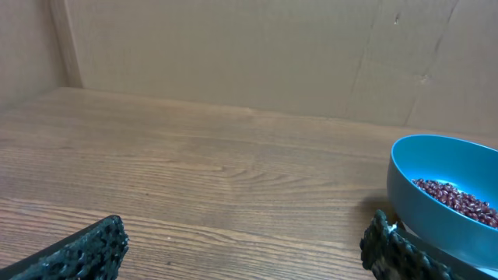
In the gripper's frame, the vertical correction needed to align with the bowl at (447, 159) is 10.4 cm down.
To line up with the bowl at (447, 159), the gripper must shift right.
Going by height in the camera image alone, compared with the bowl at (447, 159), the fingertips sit lower.
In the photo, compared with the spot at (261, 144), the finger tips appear lower.
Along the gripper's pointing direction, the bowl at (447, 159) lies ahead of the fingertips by 22.9 cm.
